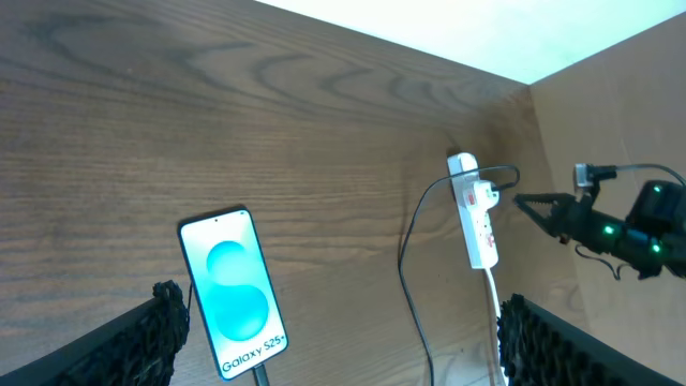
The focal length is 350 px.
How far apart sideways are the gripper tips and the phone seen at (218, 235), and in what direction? Looks like 12.9 cm to the left.
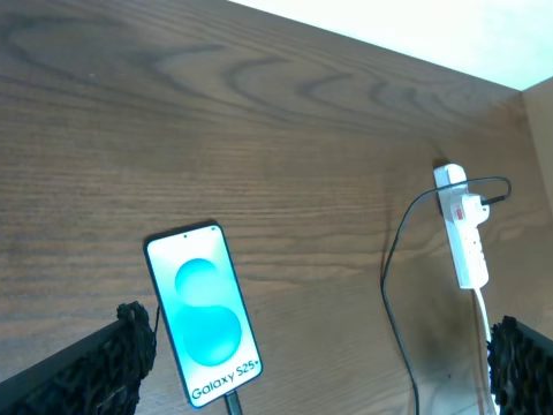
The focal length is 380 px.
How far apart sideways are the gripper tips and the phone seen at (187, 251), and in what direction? Looks like 12.9 cm to the left.
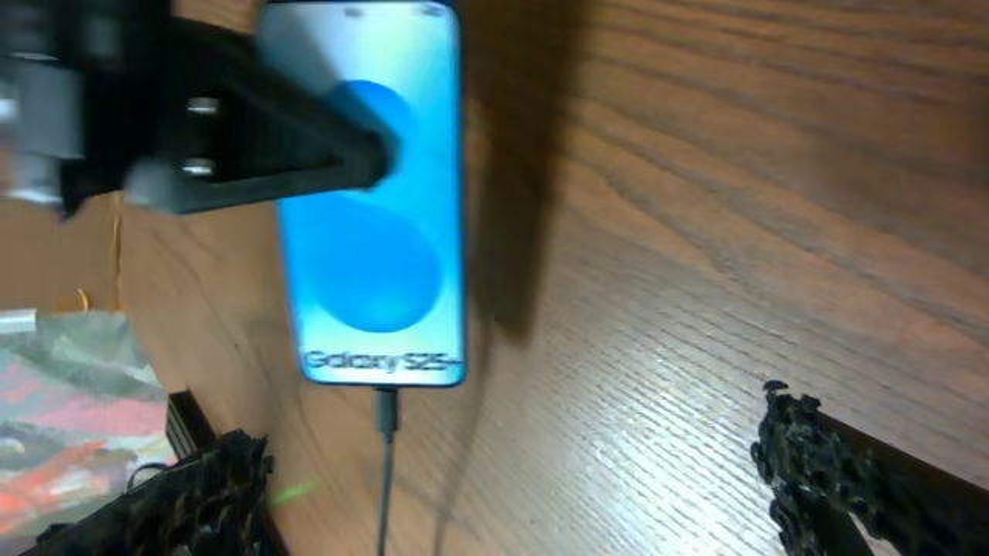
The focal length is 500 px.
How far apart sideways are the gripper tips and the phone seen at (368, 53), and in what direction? Looks like 4.4 cm to the left.
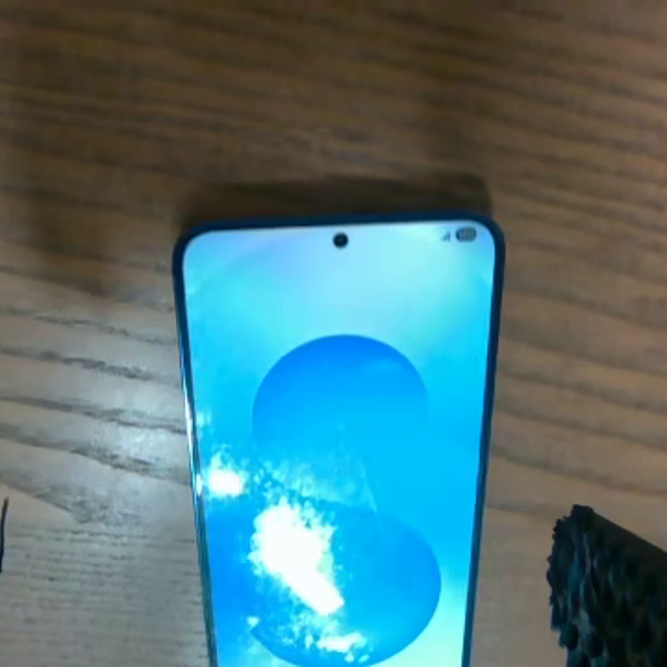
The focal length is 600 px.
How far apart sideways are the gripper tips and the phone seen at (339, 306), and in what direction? Looks like 1.6 cm to the right.
